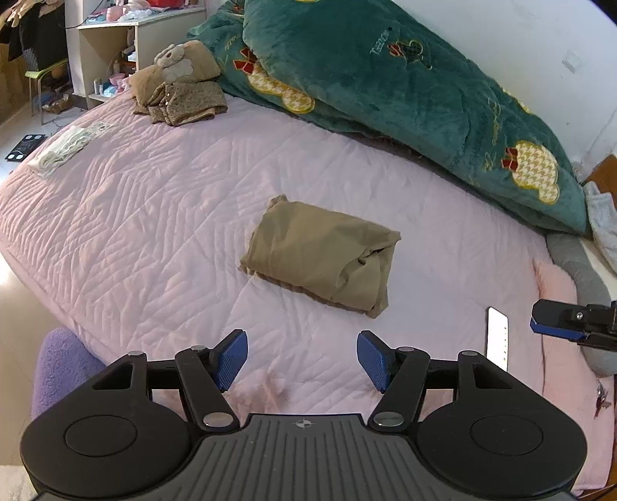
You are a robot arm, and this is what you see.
Operator: The point at (x=210, y=52) vs the khaki garment near (x=322, y=254): how much deeper into the scene is the first, in centimeters? A rough figure will do. Return JSON.
Robot: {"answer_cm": 24}
Operator: Give a pixel on the dark green plush blanket, and its distance along the optical axis in centimeters. Return JSON.
Robot: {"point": [405, 85], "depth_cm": 65}
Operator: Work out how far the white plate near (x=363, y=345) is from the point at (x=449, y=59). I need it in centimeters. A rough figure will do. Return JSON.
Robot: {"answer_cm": null}
Operator: Where in the image do you see a pink quilted bed cover, and how far from the camera (in centimeters)? Return JSON.
Robot: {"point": [154, 216], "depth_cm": 49}
Operator: Distance of the point at (x=450, y=79) from the lens, in centimeters? A rough figure will do. Return JSON.
Robot: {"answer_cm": 67}
